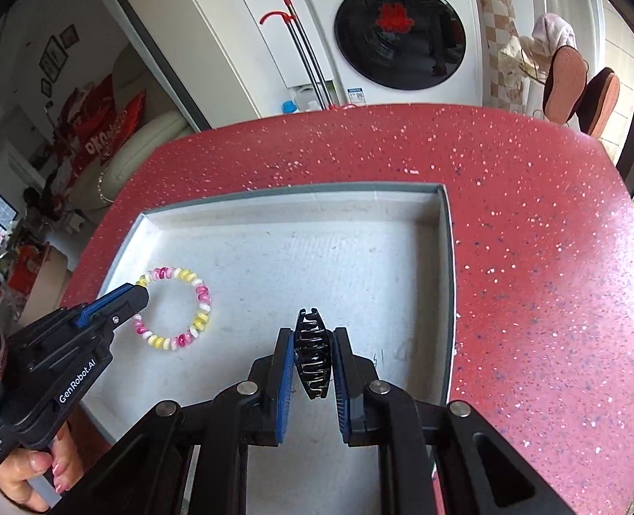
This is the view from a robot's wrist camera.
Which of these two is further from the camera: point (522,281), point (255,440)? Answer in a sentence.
Comparing point (522,281) with point (255,440), the object at greater depth is point (522,281).
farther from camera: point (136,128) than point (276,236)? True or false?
true
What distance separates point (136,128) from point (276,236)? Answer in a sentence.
Going straight from point (136,128) to point (276,236) covers 144.6 centimeters.
